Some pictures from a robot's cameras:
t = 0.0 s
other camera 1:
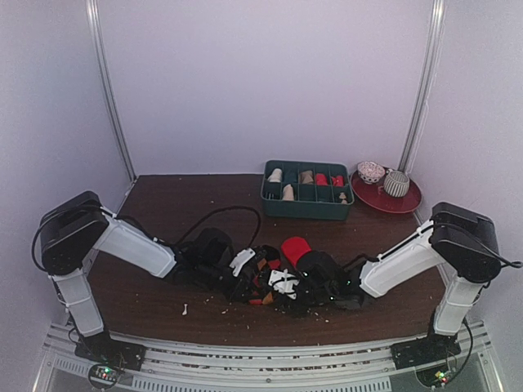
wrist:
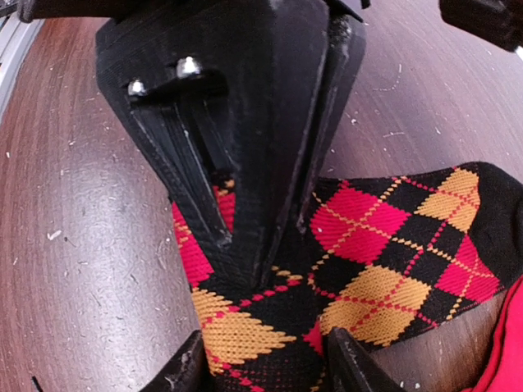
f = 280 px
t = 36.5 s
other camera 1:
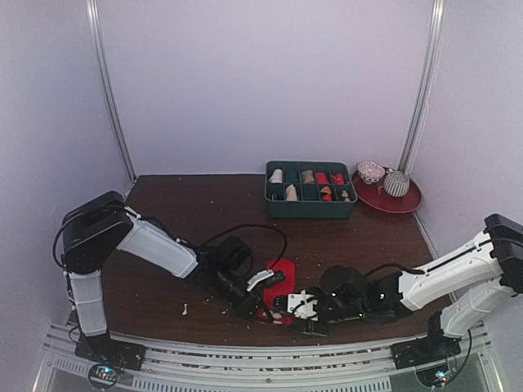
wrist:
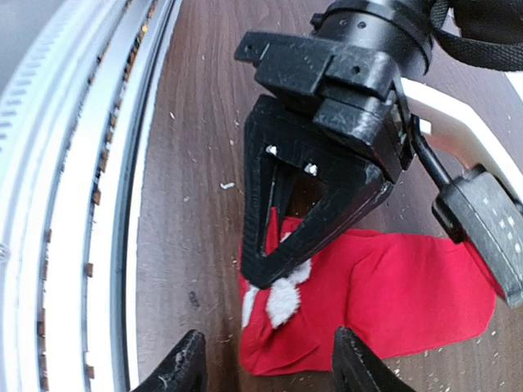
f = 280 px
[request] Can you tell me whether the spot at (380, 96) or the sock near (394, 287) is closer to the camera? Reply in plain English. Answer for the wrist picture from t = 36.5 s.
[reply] I'd say the spot at (380, 96).
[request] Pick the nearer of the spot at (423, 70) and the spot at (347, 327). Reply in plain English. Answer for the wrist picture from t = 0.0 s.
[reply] The spot at (347, 327) is the nearer one.
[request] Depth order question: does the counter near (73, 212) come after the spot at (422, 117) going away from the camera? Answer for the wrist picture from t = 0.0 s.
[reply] No.
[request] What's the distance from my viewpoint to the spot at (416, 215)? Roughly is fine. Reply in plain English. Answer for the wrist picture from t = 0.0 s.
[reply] Around 120 millimetres.
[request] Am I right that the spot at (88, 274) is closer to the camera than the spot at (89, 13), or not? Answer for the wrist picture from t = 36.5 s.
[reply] Yes.
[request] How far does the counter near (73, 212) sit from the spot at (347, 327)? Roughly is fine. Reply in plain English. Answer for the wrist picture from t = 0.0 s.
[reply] Straight line: 127 millimetres.
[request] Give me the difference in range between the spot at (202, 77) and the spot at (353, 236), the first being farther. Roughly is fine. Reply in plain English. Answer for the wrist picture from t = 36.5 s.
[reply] Estimated 40 millimetres.
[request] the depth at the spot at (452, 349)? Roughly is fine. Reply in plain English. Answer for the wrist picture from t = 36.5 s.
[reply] About 152 millimetres.
